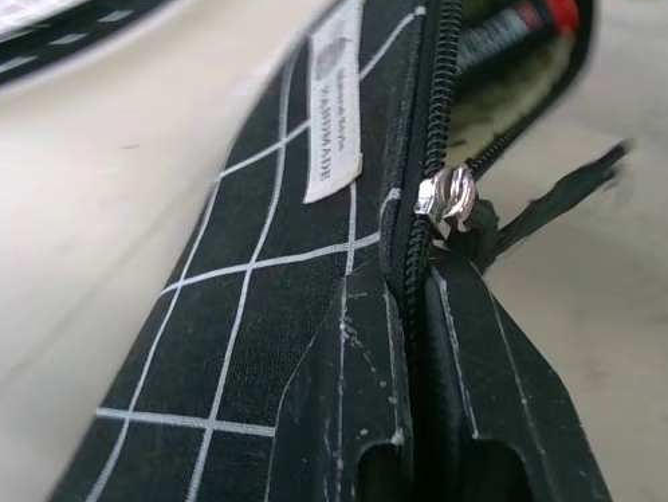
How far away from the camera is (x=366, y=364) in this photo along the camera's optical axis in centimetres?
6.2

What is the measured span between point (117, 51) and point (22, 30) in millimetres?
45

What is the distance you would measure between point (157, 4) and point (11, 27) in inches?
3.03

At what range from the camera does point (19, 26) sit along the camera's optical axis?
0.898ft

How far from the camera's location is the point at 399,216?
0.280 ft

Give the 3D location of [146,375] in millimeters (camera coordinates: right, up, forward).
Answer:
(-54, -36, 154)

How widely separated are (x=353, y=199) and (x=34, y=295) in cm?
13.6

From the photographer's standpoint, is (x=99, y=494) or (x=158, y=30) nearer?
(x=99, y=494)

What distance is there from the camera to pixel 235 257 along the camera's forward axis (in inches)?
6.10

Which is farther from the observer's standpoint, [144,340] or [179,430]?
[144,340]

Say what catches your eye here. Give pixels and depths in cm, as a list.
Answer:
- red marker [523, 22]: 15.7 cm
- silver zip slider [446, 196]: 8.3 cm

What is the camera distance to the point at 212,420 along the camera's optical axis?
125 mm

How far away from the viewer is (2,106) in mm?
264

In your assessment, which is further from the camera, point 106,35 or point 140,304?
point 106,35

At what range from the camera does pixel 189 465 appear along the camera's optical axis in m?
0.124

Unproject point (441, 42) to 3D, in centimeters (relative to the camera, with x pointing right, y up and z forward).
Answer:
(2.0, 4.0, 9.9)

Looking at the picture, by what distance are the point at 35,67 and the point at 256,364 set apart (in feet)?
0.758

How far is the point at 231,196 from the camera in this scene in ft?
0.584
